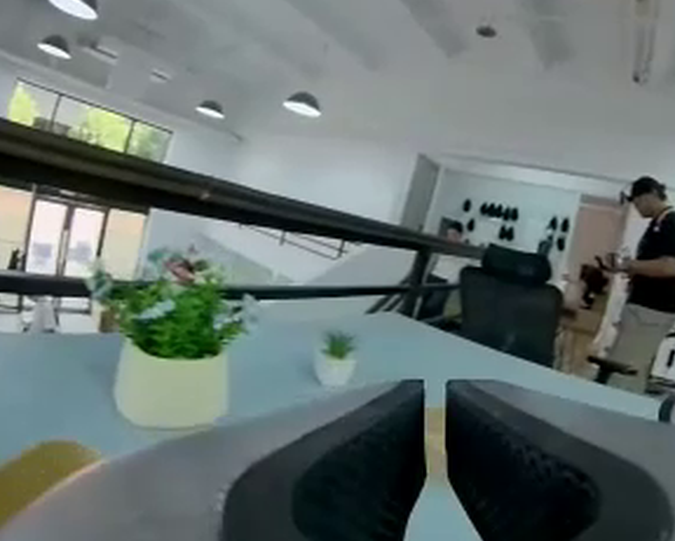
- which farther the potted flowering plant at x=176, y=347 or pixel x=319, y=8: pixel x=319, y=8
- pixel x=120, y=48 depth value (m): 4.88
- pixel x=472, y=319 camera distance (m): 1.44
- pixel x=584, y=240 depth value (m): 4.78
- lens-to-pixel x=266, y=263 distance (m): 6.45
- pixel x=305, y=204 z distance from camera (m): 0.88
